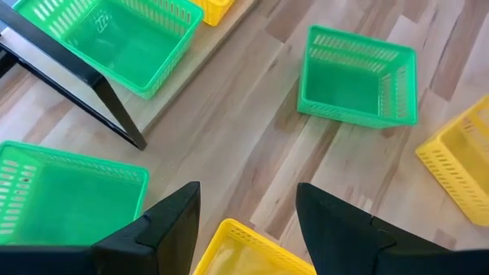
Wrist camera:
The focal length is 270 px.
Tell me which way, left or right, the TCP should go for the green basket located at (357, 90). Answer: right
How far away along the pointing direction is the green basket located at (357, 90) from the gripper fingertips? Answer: roughly 11.8 in
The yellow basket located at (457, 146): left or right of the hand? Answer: right
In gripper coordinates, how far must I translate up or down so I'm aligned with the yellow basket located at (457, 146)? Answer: 2.9 in down
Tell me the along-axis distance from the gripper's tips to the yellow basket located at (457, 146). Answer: roughly 10.6 in
